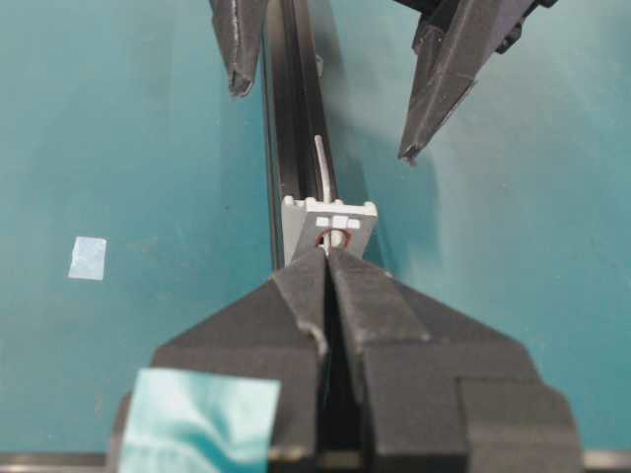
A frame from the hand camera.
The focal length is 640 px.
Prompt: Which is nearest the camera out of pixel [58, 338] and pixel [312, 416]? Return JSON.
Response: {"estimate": "pixel [312, 416]"}

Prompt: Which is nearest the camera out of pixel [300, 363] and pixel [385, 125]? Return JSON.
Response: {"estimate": "pixel [300, 363]"}

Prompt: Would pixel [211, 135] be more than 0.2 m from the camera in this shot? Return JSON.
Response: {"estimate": true}

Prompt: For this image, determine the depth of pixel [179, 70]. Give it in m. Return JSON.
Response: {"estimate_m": 0.294}

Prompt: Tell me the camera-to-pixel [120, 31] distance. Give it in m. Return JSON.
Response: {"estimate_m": 0.304}

